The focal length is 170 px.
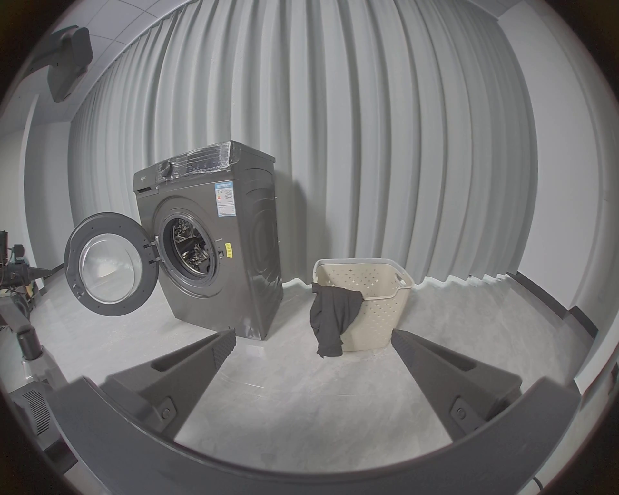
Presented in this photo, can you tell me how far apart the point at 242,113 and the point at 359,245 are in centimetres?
112.5

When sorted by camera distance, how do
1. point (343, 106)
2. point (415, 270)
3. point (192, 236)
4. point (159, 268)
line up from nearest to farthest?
point (159, 268) → point (343, 106) → point (192, 236) → point (415, 270)

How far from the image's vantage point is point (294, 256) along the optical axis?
1.179 meters

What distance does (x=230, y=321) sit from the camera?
697 millimetres

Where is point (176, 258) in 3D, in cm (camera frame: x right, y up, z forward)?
(-64.9, -5.8, 68.2)

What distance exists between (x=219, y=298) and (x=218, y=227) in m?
0.325

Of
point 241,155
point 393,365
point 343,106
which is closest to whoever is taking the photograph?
point 241,155

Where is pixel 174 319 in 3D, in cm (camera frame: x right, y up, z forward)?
(-82.3, -44.3, 79.8)

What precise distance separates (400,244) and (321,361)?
33.03 inches

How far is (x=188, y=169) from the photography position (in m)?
0.461

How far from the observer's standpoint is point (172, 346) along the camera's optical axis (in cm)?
62.5

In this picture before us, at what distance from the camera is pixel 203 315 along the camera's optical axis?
717 millimetres

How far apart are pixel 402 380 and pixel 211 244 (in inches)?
36.09

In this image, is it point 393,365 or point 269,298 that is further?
point 269,298

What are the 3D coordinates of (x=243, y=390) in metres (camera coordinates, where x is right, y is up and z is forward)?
(-0.256, -0.552, 0.494)

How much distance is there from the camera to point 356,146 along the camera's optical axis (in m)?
0.850

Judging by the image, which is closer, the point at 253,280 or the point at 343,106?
the point at 253,280

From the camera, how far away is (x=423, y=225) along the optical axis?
0.980 m

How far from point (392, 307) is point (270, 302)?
56.7cm

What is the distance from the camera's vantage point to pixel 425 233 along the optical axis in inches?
38.81

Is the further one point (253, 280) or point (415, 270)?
point (415, 270)

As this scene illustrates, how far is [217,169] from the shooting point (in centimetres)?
44.7

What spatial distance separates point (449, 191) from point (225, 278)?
139.3 centimetres
